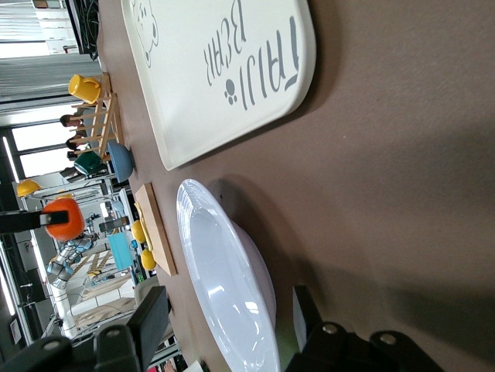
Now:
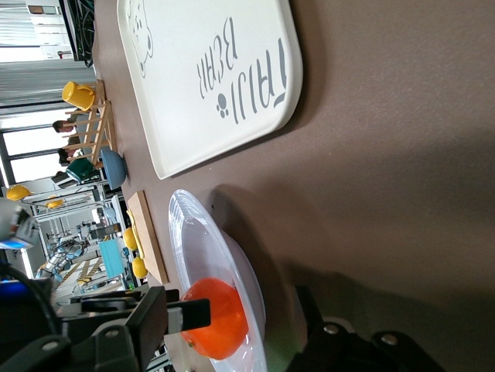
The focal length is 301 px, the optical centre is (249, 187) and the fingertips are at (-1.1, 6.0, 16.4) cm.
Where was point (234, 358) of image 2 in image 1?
[245, 348]
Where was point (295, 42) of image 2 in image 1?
[308, 19]
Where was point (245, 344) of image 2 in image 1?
[255, 334]
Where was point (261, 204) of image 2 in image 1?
[271, 192]
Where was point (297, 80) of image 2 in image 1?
[310, 61]
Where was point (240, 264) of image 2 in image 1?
[251, 255]
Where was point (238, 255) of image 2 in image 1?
[248, 246]
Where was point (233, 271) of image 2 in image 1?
[243, 262]
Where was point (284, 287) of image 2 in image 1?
[296, 279]
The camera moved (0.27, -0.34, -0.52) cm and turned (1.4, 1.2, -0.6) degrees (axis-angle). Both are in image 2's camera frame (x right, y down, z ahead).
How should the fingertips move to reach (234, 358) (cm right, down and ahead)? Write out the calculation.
Match in image 1: (245, 348)
Lens distortion: small
Without the rotation = (245, 348) rotated by (-1.4, -1.2, 0.6) degrees = (237, 358)
Disparity in x = 237 − 234 = 3 px, too small to triangulate
Estimated depth ≈ 30.0 cm
Right of the camera ≈ -1.5 cm
Down from the camera ≈ 17.2 cm
Offset = (right, down, depth) − fingertips = (-1.5, 17.2, 30.0) − (-1.1, 6.0, 16.4) = (-0.4, 11.2, 13.6) cm
Would closing now pinch that exact spot? no
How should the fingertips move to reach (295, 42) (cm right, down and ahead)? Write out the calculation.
Match in image 1: (308, 19)
Lens distortion: small
Without the rotation = (308, 19) rotated by (-1.4, -1.2, 0.6) degrees = (302, 30)
Disparity in y = 30 − 42 = -12 px
Pixels from centre = 30 − 187 = -157 px
Depth = (focal length × move down − pixels from centre × move ahead) / disparity = (301 × (-0.34) − (-157) × (-0.52)) / (-12) = (-102.34 − 81.64) / (-12) = -183.98 / (-12) = 15.3 cm
Right of the camera = (x − centre x) × depth / focal length = (295 − 249) × 15.3 / 301 = 2.3 cm
Down from the camera = (y − centre y) × depth / focal length = (42 − 187) × 15.3 / 301 = -7.4 cm
Offset = (right, down, depth) − fingertips = (2.3, -7.4, 15.3) − (-1.1, 6.0, 16.4) = (3.4, -13.4, -1.1) cm
Would closing now pinch that exact spot? no
